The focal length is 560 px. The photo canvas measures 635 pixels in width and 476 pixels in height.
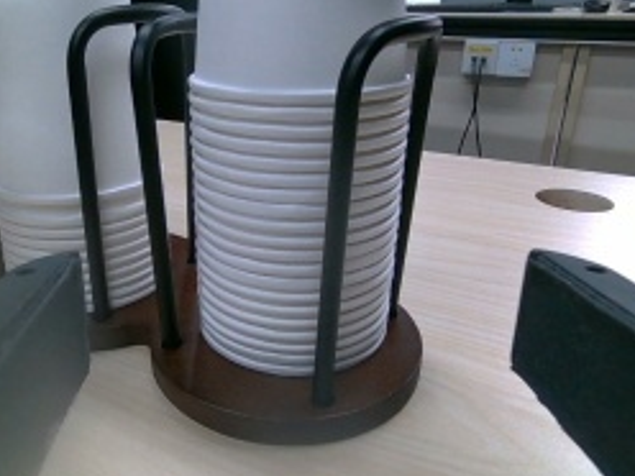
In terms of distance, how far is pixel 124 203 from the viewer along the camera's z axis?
0.221m

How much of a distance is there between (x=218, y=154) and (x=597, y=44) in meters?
1.492

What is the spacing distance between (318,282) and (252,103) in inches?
2.40

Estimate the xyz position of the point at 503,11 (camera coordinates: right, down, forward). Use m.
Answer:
(0.495, -0.612, 1.571)

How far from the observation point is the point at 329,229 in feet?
0.518

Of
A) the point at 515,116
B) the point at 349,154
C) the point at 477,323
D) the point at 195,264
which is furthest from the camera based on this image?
the point at 515,116

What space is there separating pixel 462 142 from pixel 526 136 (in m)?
0.162

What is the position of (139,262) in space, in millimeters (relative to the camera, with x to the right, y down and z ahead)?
(-77, 10, 233)

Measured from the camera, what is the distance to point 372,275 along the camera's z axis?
0.631 feet

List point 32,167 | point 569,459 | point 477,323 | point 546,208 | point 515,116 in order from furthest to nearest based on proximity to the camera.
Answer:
point 515,116, point 546,208, point 477,323, point 32,167, point 569,459

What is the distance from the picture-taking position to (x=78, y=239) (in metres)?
0.212

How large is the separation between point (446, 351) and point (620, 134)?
57.13 inches

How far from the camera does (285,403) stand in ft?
0.598

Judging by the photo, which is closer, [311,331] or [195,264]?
[311,331]

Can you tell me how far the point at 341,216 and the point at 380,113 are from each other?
0.035 m

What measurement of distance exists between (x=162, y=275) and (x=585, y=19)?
57.97 inches

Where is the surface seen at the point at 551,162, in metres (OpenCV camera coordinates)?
(0.614, -0.200, 1.554)

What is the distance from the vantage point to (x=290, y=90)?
15.8cm

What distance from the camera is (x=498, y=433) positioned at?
0.631ft

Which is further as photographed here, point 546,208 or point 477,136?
point 477,136

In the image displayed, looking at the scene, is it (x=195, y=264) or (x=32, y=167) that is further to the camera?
(x=195, y=264)

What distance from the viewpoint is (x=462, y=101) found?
62.06 inches

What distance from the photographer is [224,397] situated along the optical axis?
7.20 inches
